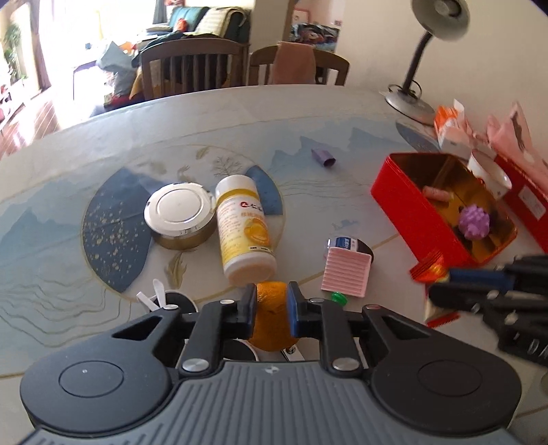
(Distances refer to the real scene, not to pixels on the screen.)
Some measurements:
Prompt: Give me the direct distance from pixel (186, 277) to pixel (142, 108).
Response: ~15.3 inches

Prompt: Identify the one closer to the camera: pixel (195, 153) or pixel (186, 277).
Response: Pixel (186, 277)

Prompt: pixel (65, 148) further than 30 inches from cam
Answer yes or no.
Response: No

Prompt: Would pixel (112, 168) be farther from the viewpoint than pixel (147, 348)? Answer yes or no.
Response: Yes

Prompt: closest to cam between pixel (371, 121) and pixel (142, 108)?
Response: Pixel (142, 108)

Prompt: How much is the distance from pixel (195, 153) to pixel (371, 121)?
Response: ~15.1 inches

